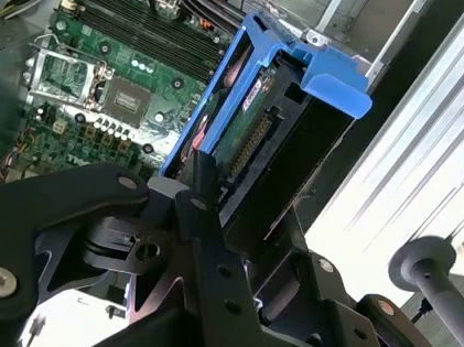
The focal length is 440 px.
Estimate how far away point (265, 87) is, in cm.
13.7
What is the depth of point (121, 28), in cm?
39.3
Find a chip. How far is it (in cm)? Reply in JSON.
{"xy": [127, 101], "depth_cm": 43.2}
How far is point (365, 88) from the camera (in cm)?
11.8
